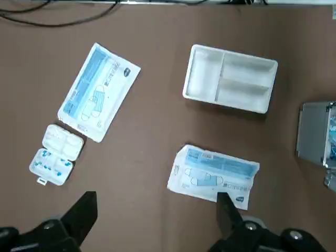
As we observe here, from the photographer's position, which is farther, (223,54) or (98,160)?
(98,160)

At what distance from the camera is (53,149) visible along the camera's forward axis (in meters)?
0.59

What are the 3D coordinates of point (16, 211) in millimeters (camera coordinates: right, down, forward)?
(-462, 253, 615)

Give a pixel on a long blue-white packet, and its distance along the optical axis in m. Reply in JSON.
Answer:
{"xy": [98, 92], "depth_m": 0.574}

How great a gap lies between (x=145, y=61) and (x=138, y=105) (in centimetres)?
12.6

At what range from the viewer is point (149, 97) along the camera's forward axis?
0.58m

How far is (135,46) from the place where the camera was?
57.4 cm

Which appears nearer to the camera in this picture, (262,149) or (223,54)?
(223,54)

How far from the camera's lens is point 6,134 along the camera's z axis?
597 mm

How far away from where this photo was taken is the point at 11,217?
0.62 m

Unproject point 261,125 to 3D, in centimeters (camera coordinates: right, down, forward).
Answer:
(26.8, -1.1, 58.6)

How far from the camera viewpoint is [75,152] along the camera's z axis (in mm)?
587

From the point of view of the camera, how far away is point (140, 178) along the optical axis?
602 mm

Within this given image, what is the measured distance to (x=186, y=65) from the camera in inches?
22.69

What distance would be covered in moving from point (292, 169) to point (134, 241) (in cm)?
52.0

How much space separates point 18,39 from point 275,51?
0.73m

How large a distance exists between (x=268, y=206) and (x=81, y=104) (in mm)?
621
